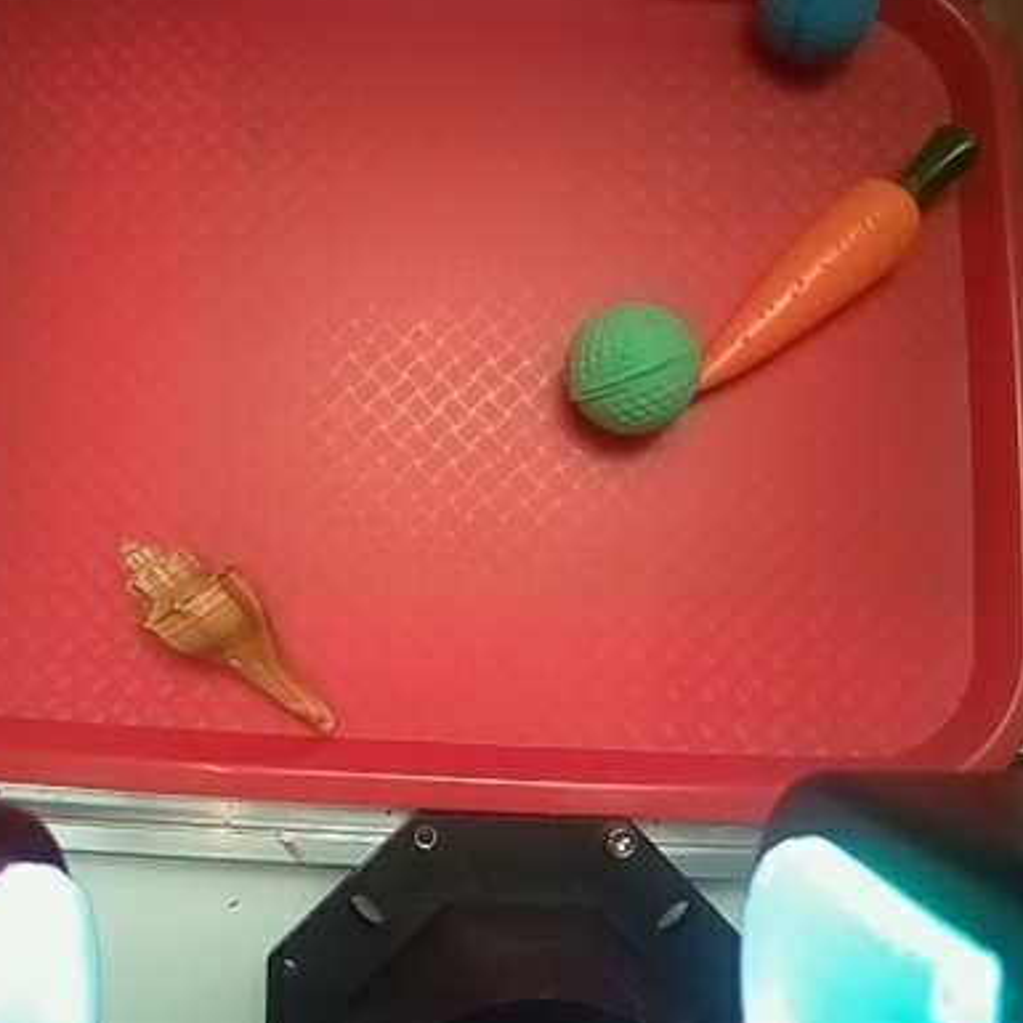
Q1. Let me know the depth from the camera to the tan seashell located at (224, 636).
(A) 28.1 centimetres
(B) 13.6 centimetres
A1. (A)

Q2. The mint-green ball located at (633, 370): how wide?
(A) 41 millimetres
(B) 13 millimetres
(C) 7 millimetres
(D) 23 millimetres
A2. (A)

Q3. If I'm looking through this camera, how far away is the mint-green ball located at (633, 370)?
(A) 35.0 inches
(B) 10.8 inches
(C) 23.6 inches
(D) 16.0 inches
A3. (B)

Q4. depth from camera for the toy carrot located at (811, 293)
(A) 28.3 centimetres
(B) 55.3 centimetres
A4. (A)

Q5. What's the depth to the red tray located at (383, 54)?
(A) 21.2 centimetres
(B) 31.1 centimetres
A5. (B)

